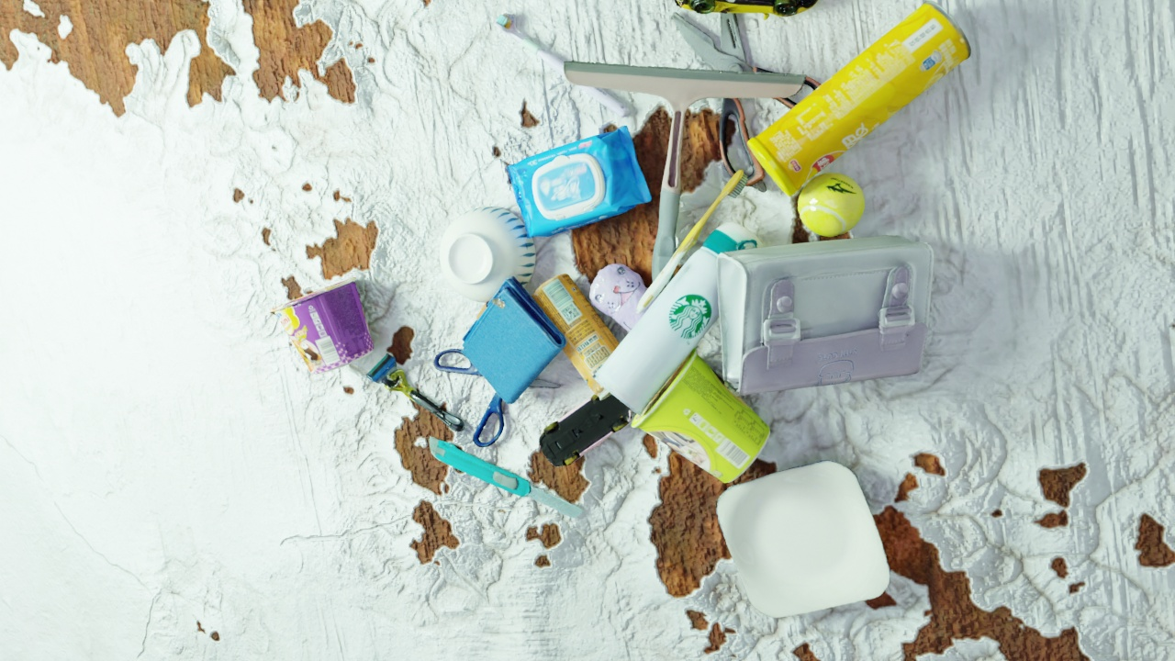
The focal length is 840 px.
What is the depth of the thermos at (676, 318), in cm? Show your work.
Opposite edges: (749, 230), (615, 397)
Physical span across the view ≈ 22.8 cm
Span in the image = √((749 - 615)² + (397 - 230)²) = 214 px
Depth = focal length · physical span / span in the image = 840 · 22.8 / 214 = 89.5 cm
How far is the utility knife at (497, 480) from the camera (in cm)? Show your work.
Opposite edges: (428, 444), (580, 516)
Physical span across the view ≈ 21.2 cm
Span in the image = √((580 - 428)² + (516 - 444)²) = 168 px
Depth = focal length · physical span / span in the image = 840 · 21.2 / 168 = 106.0 cm
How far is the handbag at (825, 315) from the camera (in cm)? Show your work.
Opposite edges: (719, 325), (930, 301)
Physical span across the view ≈ 21.2 cm
Span in the image = √((930 - 719)² + (325 - 301)²) = 212 px
Depth = focal length · physical span / span in the image = 840 · 21.2 / 212 = 84.0 cm
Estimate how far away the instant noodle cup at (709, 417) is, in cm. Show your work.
Opposite edges: (665, 388), (750, 465)
Physical span across the view ≈ 12.7 cm
Span in the image = √((750 - 665)² + (465 - 388)²) = 115 px
Depth = focal length · physical span / span in the image = 840 · 12.7 / 115 = 92.8 cm
